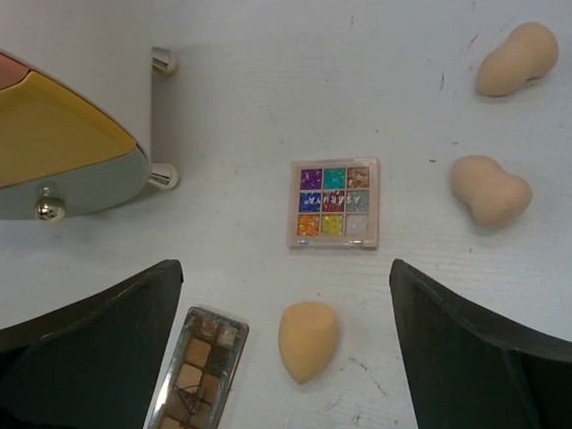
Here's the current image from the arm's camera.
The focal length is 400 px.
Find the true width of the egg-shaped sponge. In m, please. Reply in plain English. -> It measures about 0.041 m.
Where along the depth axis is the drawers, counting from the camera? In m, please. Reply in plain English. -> It's about 0.234 m away.
